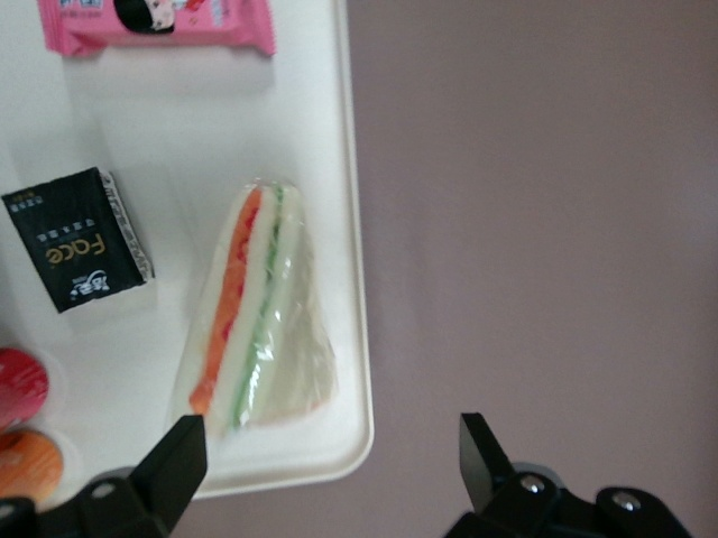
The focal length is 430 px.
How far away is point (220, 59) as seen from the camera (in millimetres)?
266

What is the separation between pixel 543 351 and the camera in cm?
32.6

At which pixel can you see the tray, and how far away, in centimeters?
[349,202], 29.0 centimeters

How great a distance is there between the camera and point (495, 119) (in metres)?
0.297

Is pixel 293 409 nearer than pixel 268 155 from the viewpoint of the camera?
Yes

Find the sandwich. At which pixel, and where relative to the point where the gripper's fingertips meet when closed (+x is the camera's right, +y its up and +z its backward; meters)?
[256, 314], offset (-0.045, 0.031, -0.064)

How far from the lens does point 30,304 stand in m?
0.270

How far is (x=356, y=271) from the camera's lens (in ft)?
0.973

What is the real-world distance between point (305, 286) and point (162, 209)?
10.5 cm

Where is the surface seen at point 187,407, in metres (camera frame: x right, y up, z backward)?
(-0.089, -0.070, -0.217)

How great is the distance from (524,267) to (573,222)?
49 mm

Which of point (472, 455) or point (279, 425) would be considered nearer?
point (472, 455)

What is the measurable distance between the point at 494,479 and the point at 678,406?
341mm

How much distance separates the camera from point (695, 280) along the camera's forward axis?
0.336m

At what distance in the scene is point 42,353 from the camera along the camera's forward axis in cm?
27.5

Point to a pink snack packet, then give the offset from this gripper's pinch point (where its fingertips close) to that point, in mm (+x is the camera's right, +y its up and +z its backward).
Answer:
(157,21), offset (-100, 185, -72)

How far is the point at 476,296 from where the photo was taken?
1.025 ft

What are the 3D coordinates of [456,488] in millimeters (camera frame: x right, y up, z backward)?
(71, -169, -332)

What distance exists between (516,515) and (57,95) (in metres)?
0.314

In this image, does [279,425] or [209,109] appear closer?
[209,109]

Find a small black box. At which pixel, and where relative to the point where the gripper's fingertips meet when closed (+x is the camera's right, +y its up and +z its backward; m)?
(75, 237), offset (-0.153, 0.072, -0.088)
